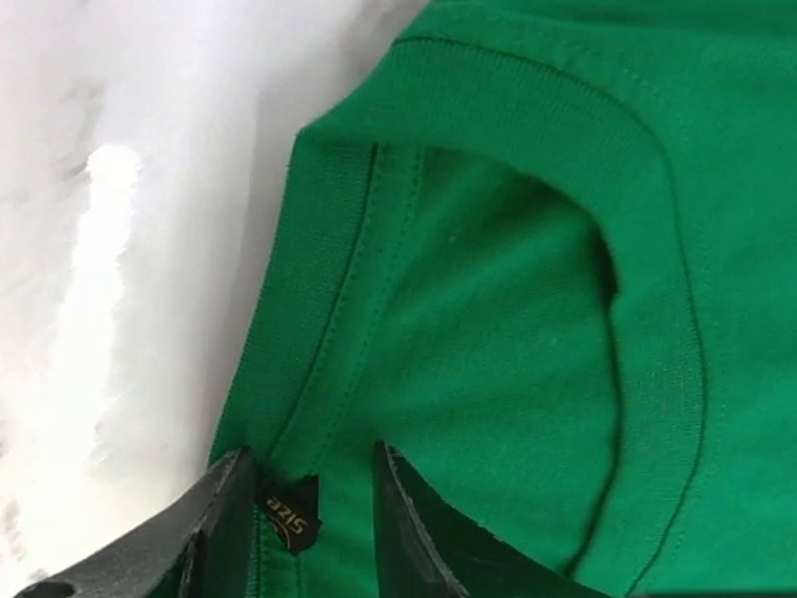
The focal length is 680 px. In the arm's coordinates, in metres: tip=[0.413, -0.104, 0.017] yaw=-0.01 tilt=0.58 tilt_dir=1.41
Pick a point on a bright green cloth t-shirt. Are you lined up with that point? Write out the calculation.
Bright green cloth t-shirt: pixel (565, 266)
Going straight down, the gripper lands at: (308, 463)
Offset right in the image ≈ 0.057 m
Offset up in the image ≈ 0.043 m
Image right, in the arm's axes = (cos(yaw), sin(yaw)) = (cos(-0.01), sin(-0.01)) = (1.000, -0.010)
Image up, in the arm's axes = (-sin(yaw), cos(yaw)) = (0.010, 1.000)
Move = offset right × image right + offset up × image up = 0.057 × (1.000, -0.010) + 0.043 × (0.010, 1.000) = (0.057, 0.042) m
New position = tip + move = (0.413, -0.104) + (0.057, 0.042) = (0.470, -0.062) m
Distance to move = √(0.057² + 0.042²) = 0.071 m
Lined up (within 0.02 m)? 0.071 ≥ 0.02, so no
